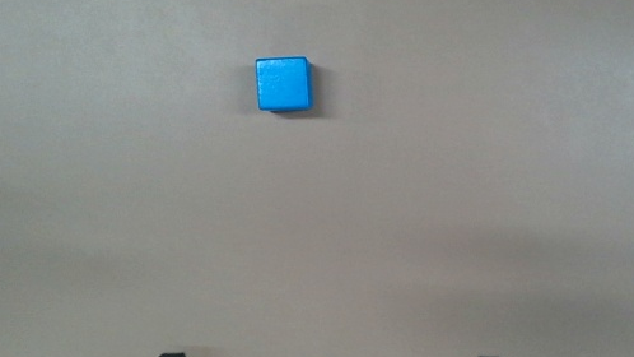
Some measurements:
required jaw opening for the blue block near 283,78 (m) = 0.052
